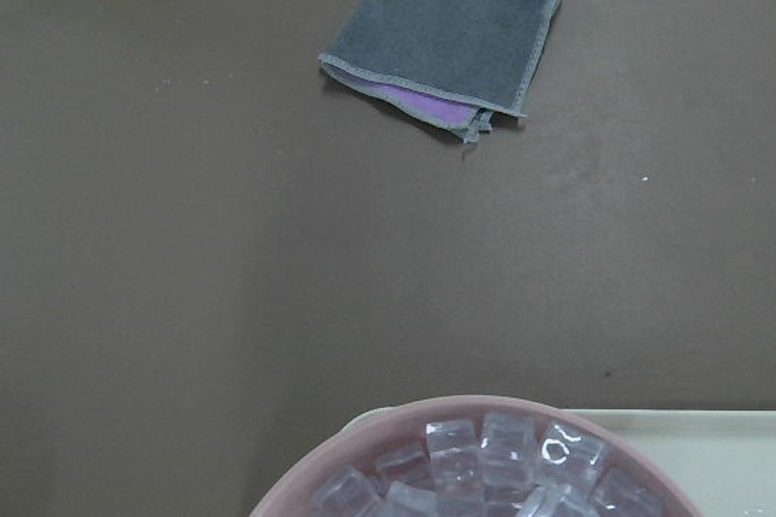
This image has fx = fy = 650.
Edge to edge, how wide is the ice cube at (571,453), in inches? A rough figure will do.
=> 1in
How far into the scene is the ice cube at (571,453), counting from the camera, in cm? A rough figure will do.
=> 25cm
